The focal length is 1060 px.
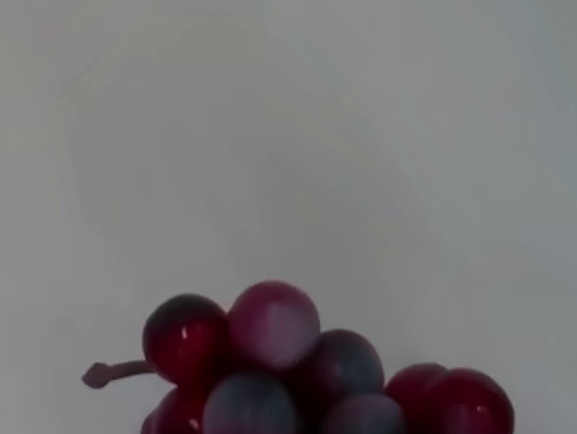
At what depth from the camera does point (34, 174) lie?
314 millimetres

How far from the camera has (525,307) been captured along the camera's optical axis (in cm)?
27.7

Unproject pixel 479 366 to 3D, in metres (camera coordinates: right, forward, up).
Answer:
(0.048, 0.271, -0.038)

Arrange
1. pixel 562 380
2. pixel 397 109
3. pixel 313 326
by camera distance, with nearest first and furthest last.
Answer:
pixel 313 326 < pixel 562 380 < pixel 397 109

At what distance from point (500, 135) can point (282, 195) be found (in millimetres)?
63

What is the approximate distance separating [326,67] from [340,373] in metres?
0.13

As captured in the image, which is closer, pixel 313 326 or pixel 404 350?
pixel 313 326

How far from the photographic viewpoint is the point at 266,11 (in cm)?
33.1

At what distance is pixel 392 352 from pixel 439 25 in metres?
0.10

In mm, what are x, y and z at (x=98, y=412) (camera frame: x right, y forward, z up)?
(-49, 277, -51)

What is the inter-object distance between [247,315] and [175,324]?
1.4 cm

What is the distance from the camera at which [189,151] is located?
12.23 inches

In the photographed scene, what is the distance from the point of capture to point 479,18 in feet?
1.05

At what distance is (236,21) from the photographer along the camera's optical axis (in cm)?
33.0

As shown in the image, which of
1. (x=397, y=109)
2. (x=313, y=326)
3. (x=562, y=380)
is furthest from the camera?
(x=397, y=109)

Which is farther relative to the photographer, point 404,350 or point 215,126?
point 215,126

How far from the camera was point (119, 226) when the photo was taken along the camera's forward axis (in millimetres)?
302

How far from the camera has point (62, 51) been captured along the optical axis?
1.094 feet

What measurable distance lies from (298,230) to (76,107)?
82 mm

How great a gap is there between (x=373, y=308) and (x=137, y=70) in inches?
4.23

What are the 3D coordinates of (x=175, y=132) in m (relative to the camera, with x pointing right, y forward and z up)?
(-0.033, 0.314, 0.025)

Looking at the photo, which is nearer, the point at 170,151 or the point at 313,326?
the point at 313,326

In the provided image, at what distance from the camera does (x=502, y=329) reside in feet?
0.90
